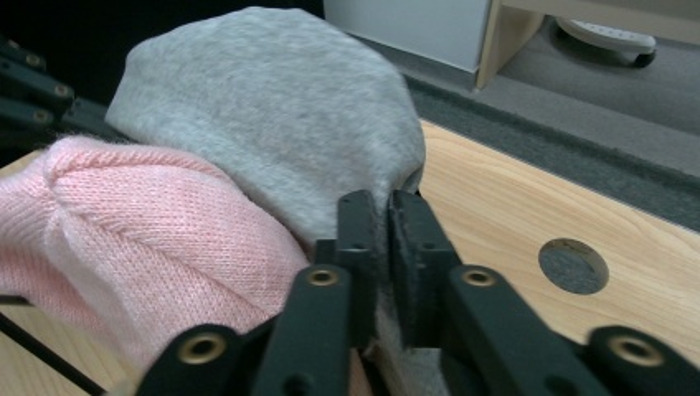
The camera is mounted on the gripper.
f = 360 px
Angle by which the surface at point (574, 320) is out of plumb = 90°
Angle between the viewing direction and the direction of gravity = 40°
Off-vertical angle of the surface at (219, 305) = 43°
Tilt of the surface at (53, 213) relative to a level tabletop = 48°
